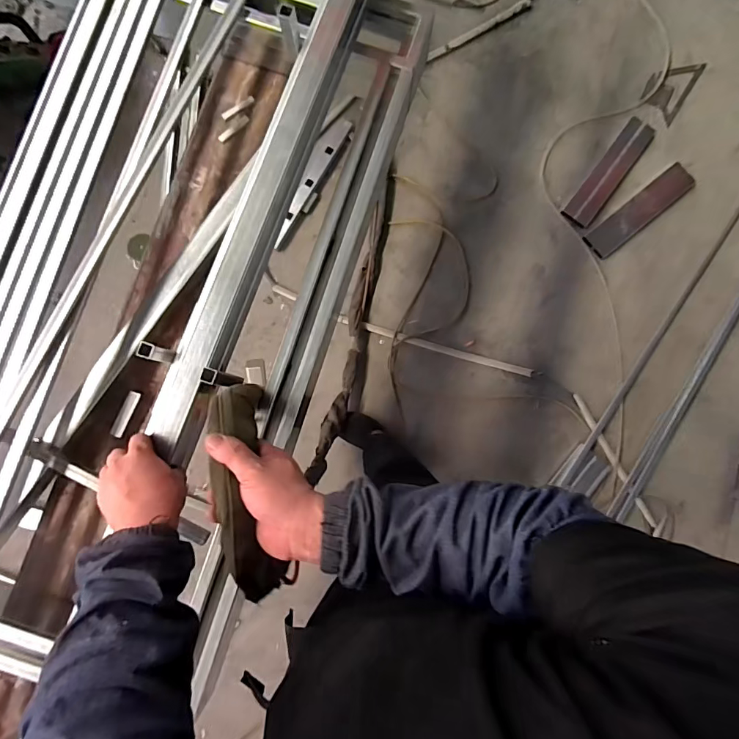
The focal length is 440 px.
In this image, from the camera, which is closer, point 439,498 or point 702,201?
point 439,498

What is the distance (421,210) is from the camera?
1506mm

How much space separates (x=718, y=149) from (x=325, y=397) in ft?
5.302

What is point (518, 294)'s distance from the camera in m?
1.462

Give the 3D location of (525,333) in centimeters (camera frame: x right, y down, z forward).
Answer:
(51.9, -11.8, 145.1)

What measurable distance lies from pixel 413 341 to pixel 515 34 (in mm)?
1170

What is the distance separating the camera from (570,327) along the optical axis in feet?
4.751

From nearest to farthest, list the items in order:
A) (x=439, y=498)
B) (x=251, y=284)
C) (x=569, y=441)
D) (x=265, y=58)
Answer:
(x=439, y=498)
(x=251, y=284)
(x=265, y=58)
(x=569, y=441)

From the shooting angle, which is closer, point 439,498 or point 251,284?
point 439,498

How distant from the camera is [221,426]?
1.504 feet

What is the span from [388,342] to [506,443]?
0.502 m

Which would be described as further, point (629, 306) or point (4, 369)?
point (629, 306)

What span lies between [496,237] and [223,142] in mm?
983

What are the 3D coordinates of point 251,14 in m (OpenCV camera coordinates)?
(-0.198, -0.598, 0.733)

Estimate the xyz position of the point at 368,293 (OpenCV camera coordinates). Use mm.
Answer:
(-4, -249, 1430)

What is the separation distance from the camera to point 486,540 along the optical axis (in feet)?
1.206

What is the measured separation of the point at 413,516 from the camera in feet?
1.291

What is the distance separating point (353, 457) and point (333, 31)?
1.068 m

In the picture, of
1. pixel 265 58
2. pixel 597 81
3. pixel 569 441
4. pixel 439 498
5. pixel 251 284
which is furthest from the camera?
pixel 597 81

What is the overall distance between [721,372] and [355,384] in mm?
1197

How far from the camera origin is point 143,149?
68.8 centimetres

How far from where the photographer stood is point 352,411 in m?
1.343

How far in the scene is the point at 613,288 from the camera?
1.456m
